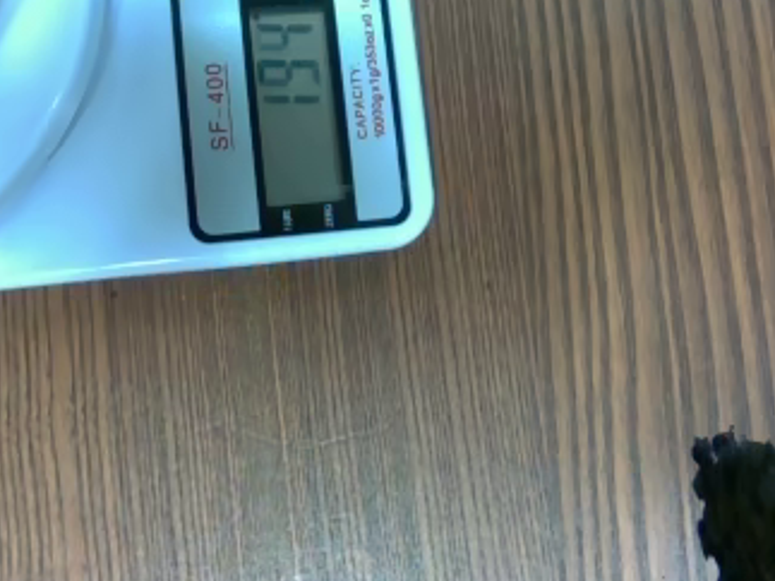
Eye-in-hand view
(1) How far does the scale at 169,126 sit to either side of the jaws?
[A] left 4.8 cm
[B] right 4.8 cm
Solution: A
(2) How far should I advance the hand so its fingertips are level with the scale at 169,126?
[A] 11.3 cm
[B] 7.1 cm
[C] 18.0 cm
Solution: A
